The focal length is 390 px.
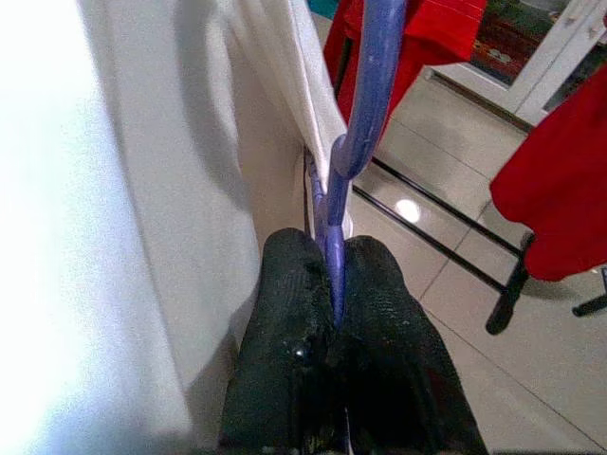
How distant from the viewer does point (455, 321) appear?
35.90 inches

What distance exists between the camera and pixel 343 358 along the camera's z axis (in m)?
0.061

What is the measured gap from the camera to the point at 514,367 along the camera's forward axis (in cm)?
86.8

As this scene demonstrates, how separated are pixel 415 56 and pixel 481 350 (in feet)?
2.170

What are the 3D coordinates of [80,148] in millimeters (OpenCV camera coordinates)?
(-37, -13, 63)

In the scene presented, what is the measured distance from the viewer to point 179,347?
6.5cm

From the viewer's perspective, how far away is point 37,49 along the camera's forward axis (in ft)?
0.205

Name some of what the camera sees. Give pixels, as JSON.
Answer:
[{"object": "blue-purple hanger", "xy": [364, 103]}]

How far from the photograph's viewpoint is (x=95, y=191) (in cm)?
6.2

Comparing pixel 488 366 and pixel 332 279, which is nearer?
pixel 332 279

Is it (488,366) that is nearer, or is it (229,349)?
(229,349)

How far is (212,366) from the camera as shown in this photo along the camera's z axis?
66 millimetres

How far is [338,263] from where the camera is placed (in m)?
0.080

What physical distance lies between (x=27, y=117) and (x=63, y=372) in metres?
0.040

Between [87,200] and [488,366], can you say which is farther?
[488,366]

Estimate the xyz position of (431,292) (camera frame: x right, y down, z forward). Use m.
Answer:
(0.313, 0.169, 0.945)

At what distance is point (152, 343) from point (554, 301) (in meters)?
1.131

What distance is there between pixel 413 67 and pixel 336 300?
30.49 inches
